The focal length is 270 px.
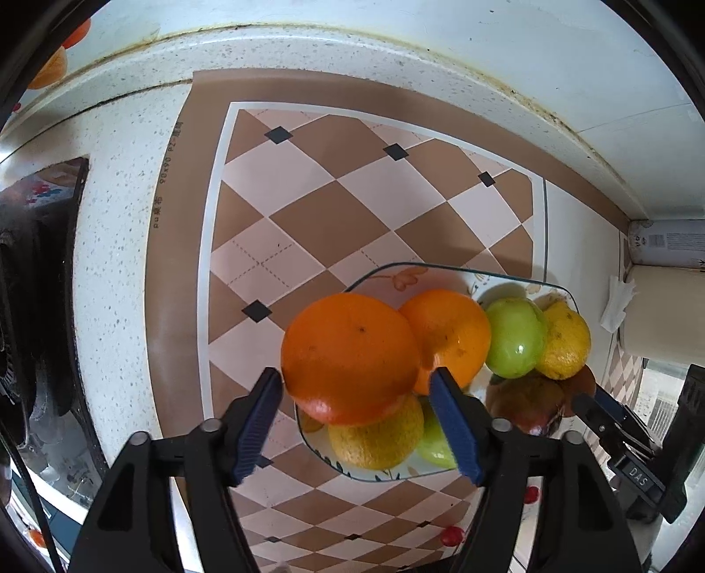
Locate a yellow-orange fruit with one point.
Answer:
(381,441)

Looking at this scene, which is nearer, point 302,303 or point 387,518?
point 302,303

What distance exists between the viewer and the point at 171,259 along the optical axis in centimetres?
14.8

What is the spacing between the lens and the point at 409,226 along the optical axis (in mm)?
181

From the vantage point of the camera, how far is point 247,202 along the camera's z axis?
0.156m

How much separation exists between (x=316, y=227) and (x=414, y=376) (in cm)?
11.0

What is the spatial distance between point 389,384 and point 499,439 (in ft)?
0.159

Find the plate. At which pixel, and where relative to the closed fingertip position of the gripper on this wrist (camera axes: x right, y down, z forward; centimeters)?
(383, 475), offset (2.2, 9.5, 3.9)

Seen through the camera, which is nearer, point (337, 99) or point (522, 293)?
point (337, 99)

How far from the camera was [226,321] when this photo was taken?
0.161 metres

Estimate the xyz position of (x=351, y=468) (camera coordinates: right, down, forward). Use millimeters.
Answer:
(-2, 118, 163)

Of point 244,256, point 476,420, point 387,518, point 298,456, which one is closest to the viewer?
point 476,420

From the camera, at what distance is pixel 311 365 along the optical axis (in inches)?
3.84

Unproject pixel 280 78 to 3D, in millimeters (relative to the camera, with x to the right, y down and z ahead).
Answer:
(-55, -163, 145)

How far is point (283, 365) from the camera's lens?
0.344 ft

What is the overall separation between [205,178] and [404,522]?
36.4 cm

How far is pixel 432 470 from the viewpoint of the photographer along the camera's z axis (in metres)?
0.177

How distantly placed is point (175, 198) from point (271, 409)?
0.491ft

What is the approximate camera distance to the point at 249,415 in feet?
0.254

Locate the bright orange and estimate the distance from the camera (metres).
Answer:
(350, 358), 0.099 metres
